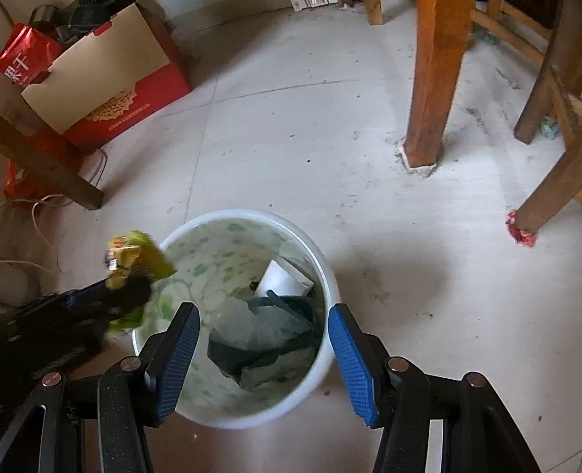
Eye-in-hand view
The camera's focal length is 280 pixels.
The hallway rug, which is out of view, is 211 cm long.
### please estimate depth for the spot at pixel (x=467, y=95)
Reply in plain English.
Approximately 44.8 cm.

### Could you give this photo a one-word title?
Cleanup

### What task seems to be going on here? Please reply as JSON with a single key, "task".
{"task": "putting litter into a round container"}

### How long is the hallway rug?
The hallway rug is 211 cm long.

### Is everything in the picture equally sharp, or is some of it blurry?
No, the dark gripper part at the left edge and the wrapper by it are blurry, while much of the rest is clearer.

